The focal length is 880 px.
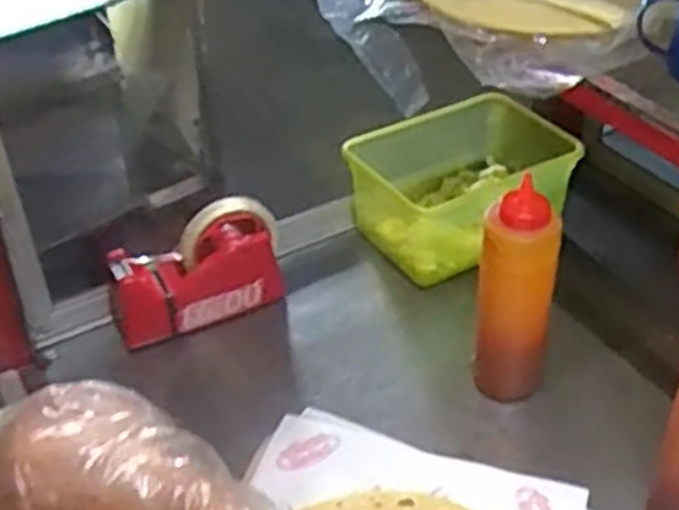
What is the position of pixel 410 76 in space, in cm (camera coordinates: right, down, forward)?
(6.2, -15.4, 76.1)

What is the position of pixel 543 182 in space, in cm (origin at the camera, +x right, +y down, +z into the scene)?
(20.5, -7.3, 88.5)

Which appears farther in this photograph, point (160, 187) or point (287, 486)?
point (160, 187)

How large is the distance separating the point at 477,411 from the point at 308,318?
0.195 m

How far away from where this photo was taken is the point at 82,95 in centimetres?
206.1

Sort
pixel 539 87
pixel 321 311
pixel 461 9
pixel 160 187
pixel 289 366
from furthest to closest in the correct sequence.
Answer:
pixel 160 187, pixel 321 311, pixel 289 366, pixel 461 9, pixel 539 87

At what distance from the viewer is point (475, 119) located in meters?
0.983

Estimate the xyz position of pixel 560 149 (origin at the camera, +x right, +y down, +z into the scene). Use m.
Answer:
(0.218, -0.104, 0.867)

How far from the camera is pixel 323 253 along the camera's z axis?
970mm

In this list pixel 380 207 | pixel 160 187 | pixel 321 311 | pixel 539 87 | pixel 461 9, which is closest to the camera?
pixel 539 87

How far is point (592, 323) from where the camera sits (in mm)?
834

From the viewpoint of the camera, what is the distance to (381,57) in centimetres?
75.7

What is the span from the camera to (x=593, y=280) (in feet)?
2.853

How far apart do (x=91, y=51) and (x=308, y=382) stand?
148.6cm

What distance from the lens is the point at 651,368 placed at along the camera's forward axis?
0.817 metres

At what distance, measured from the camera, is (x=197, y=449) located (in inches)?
11.77

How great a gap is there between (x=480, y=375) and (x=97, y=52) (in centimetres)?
159.2

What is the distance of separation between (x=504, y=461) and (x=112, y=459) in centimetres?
49.1

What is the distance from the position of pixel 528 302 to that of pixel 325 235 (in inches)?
12.86

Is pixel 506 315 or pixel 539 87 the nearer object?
pixel 539 87

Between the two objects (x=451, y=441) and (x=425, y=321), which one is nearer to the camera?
(x=451, y=441)

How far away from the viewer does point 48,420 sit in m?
0.292

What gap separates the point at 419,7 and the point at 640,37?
189 mm
